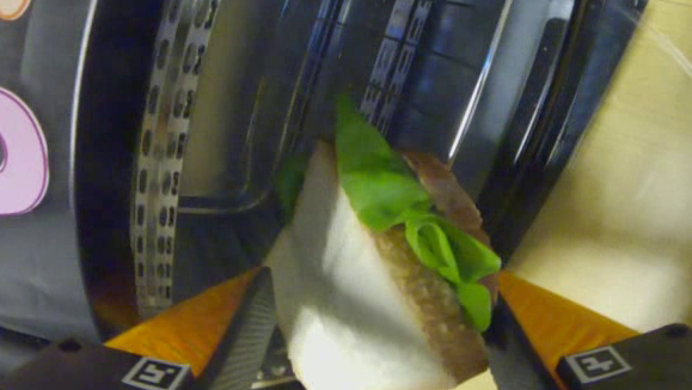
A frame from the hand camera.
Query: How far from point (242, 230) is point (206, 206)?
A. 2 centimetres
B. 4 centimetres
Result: B. 4 centimetres
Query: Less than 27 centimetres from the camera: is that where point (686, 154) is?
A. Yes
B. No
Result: A. Yes
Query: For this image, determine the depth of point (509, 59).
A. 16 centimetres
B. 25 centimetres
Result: A. 16 centimetres
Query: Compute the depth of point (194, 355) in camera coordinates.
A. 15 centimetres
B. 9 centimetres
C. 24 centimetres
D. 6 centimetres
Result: B. 9 centimetres
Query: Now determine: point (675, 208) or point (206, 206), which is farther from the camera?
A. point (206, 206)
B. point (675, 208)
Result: A. point (206, 206)
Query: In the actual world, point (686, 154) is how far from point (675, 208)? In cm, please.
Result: 3 centimetres
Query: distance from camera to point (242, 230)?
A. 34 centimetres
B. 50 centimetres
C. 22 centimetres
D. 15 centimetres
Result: A. 34 centimetres
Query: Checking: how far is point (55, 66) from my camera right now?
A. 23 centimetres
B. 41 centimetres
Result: B. 41 centimetres
